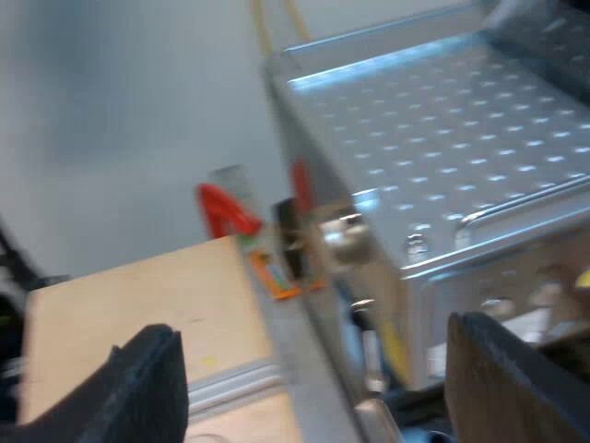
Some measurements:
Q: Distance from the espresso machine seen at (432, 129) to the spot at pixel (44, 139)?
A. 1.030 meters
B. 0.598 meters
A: A. 1.030 meters
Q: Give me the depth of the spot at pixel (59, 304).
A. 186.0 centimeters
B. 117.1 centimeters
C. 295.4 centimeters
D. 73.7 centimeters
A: D. 73.7 centimeters
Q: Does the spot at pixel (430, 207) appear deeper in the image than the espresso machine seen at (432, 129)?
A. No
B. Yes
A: A. No
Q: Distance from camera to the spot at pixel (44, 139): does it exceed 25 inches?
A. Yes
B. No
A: A. Yes
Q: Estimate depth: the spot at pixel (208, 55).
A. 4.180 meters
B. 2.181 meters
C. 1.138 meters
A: C. 1.138 meters
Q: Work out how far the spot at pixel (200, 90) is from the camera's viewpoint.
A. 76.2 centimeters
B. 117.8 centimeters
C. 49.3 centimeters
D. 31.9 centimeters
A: B. 117.8 centimeters
